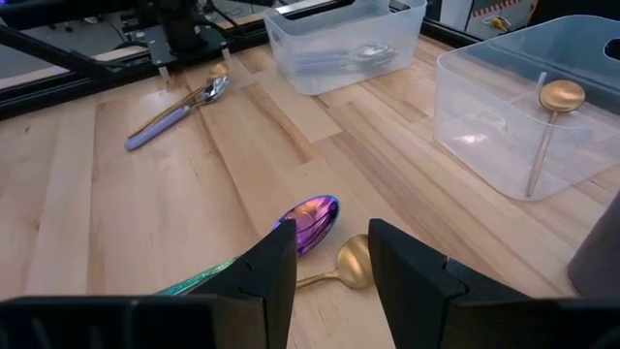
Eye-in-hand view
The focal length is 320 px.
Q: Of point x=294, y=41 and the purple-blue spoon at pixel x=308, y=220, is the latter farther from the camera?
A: Nope
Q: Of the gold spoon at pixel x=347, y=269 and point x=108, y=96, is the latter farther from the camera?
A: Yep
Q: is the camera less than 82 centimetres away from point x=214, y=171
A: Yep
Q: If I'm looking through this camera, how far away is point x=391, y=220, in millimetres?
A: 262
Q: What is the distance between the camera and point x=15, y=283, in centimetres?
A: 25.4
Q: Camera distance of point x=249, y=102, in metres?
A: 0.425
